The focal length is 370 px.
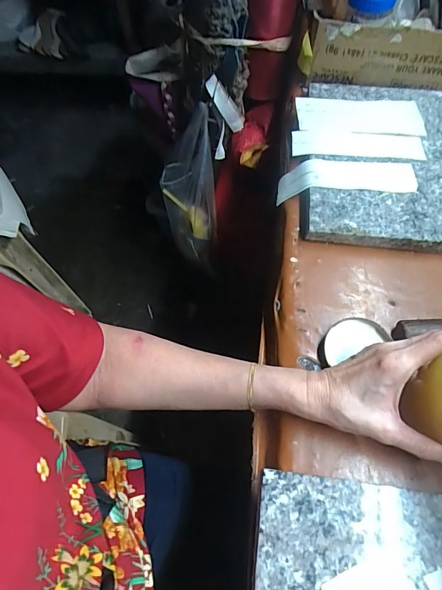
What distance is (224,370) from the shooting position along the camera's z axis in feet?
1.13

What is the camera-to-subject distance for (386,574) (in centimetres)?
27.8

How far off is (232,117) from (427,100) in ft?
1.01

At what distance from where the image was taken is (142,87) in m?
0.73

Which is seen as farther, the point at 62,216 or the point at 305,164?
the point at 62,216

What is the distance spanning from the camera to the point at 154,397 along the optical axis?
0.34 meters

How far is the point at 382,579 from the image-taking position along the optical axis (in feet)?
0.91

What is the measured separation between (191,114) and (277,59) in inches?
6.77

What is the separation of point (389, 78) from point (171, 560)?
0.76 metres

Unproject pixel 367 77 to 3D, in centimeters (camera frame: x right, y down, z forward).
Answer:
(22.2, -32.9, 56.5)

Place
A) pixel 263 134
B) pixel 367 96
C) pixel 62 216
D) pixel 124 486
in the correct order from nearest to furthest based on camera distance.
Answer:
pixel 124 486 < pixel 367 96 < pixel 263 134 < pixel 62 216

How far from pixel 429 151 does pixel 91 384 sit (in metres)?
0.51

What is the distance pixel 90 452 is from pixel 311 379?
0.23 meters

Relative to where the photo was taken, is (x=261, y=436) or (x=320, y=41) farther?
(x=320, y=41)

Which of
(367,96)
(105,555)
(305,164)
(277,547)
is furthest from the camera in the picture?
(367,96)

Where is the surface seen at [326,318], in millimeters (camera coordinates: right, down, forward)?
(115, 26, 406)

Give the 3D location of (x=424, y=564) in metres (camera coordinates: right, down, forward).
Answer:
(0.154, 0.203, 0.281)

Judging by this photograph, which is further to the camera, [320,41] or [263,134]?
[263,134]

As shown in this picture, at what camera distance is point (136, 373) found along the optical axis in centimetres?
34.0

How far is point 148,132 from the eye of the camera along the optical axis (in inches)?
35.71

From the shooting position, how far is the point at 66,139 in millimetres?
1492

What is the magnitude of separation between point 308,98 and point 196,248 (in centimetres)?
40.0

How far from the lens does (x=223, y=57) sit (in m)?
0.57
